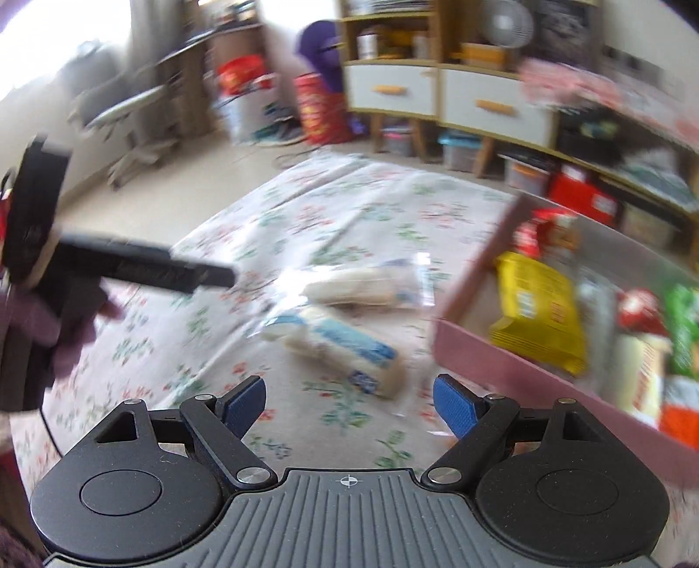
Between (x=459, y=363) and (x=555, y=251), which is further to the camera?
(x=555, y=251)

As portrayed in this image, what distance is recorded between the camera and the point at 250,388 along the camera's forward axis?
11.2 cm

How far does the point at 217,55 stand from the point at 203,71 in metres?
0.247

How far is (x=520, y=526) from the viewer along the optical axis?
39 mm

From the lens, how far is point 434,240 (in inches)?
11.88

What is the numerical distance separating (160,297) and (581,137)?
1.044 m

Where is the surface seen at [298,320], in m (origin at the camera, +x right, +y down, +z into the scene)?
(-0.036, 0.013, 0.225)

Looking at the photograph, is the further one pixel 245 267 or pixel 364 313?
pixel 245 267

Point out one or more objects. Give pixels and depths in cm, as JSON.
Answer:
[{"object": "yellow packet", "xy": [538, 310], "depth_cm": 16.4}, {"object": "blue-labelled roll", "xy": [345, 350], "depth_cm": 20.3}, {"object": "pink box", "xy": [484, 350], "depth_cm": 17.2}]

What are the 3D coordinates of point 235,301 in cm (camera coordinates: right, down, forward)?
(-9.9, 0.0, 27.1)

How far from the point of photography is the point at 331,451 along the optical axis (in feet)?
0.588

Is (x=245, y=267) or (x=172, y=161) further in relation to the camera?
(x=172, y=161)

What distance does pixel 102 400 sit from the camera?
0.211m

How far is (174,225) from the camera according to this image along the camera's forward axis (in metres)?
1.093

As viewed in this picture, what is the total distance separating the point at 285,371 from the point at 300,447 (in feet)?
0.189

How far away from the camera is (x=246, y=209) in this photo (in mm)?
384

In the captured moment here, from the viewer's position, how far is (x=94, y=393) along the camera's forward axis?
216 millimetres

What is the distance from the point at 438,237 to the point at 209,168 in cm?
152.3
